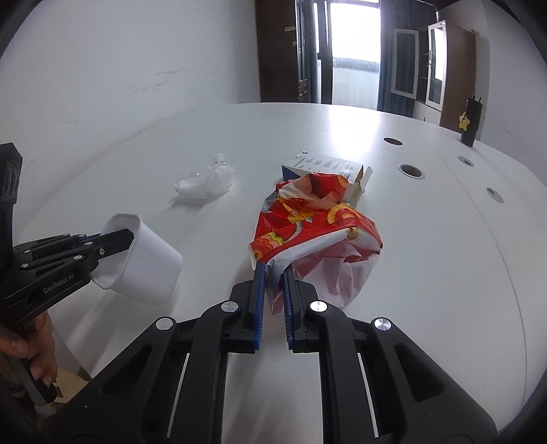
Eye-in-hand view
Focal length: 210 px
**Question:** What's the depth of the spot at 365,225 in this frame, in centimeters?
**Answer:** Its depth is about 12.8 cm.

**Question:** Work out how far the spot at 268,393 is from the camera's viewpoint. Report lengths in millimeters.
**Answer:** I'd say 118 mm.

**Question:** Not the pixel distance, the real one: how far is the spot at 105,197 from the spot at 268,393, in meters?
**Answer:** It comes to 0.475 m.

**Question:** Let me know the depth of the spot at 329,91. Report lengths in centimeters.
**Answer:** It's roughly 271.2 cm from the lens.

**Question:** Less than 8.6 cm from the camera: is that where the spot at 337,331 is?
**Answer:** Yes.

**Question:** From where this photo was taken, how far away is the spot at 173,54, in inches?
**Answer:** Roughly 33.1 in.

